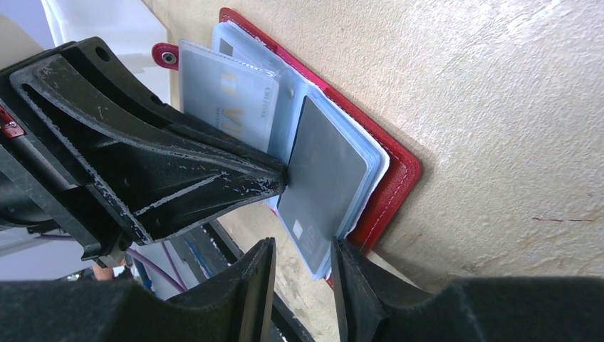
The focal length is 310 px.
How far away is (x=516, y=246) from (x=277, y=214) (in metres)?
0.139

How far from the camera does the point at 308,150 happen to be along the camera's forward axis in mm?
158

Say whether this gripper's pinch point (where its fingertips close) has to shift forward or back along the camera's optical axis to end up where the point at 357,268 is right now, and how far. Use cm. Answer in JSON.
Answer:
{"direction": "back", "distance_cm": 4.8}

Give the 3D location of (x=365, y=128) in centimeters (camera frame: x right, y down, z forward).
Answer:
(2.4, -1.9, 12.9)

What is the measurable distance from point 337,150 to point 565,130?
0.079m

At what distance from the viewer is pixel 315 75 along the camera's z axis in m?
0.147

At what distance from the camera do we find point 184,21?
0.253 metres

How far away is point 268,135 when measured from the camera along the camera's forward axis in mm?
173

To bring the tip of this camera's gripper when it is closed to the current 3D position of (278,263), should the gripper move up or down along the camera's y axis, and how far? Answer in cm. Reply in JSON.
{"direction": "down", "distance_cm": 3.3}

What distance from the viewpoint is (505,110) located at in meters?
0.091

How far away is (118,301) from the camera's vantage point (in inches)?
1.43

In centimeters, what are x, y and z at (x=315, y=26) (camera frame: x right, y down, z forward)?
(0.4, -6.8, 14.1)

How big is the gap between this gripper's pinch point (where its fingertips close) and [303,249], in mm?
36

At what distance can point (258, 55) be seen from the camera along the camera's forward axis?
16.3cm

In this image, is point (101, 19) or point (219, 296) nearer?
point (219, 296)

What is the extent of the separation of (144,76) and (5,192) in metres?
0.175

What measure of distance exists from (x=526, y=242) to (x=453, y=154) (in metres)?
0.035

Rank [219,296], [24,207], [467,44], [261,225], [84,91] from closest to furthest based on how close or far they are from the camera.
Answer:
[219,296], [467,44], [84,91], [24,207], [261,225]

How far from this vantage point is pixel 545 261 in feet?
0.307

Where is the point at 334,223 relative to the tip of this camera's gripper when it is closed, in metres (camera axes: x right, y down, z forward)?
(0.015, -0.012, 0.004)

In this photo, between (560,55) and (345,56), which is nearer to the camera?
(560,55)

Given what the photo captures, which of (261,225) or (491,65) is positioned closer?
(491,65)

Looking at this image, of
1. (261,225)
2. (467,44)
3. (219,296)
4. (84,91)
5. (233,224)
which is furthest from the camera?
(233,224)

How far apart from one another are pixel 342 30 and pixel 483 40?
5.8 centimetres

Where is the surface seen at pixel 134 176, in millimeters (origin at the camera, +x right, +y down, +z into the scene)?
(-89, 1, 158)

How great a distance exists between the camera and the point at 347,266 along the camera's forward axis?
0.377ft
